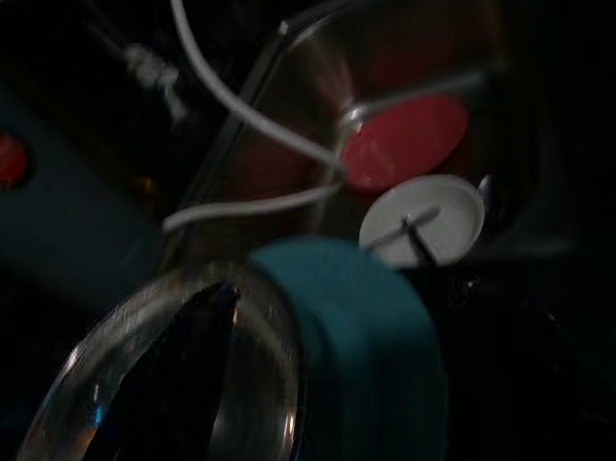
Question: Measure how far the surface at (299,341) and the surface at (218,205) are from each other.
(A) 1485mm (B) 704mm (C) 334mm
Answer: (C)

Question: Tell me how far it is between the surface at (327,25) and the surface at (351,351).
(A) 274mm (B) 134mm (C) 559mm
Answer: (C)

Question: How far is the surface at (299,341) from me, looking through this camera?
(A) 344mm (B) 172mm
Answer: (B)

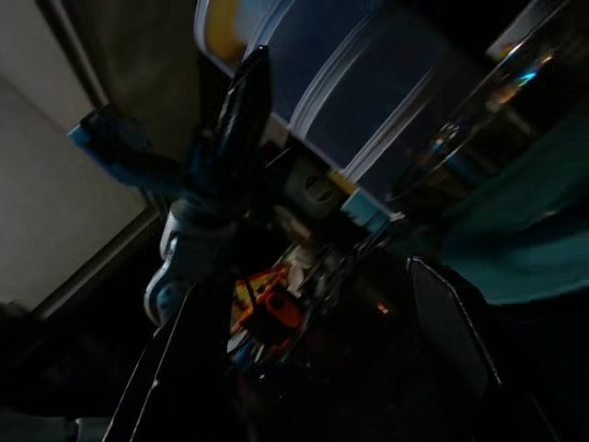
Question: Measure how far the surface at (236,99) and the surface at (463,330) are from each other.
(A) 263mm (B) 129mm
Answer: (A)

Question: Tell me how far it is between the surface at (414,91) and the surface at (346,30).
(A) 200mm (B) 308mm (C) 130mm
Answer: (C)

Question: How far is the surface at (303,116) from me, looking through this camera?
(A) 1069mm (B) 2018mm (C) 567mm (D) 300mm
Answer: (C)

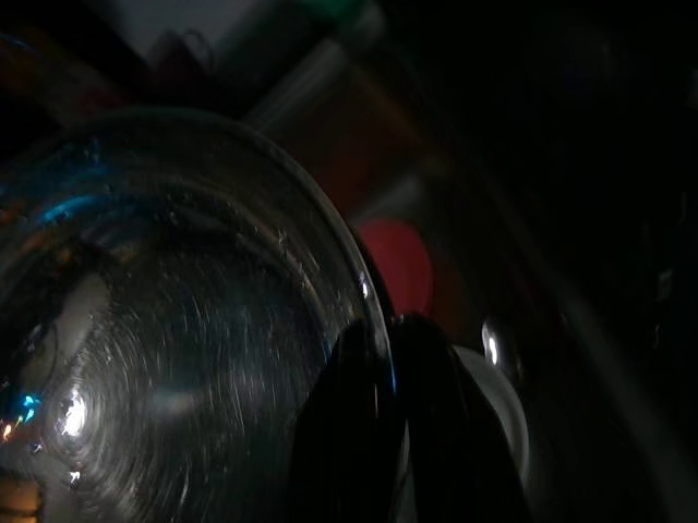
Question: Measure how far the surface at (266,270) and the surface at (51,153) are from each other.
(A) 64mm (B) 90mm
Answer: (B)

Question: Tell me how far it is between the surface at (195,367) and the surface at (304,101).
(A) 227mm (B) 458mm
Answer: (B)

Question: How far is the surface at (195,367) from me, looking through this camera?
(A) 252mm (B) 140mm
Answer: (B)

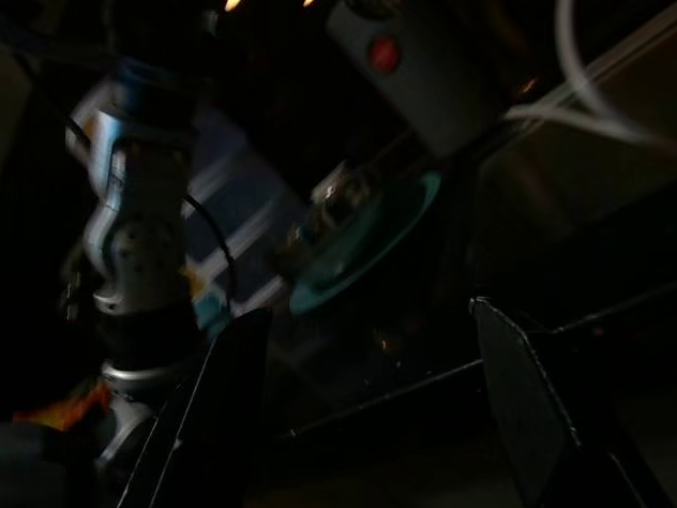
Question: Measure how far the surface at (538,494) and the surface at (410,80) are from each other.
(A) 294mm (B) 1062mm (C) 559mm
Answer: (C)

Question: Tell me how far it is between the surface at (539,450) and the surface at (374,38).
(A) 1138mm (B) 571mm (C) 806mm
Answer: (B)

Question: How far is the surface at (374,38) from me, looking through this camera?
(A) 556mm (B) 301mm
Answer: (A)

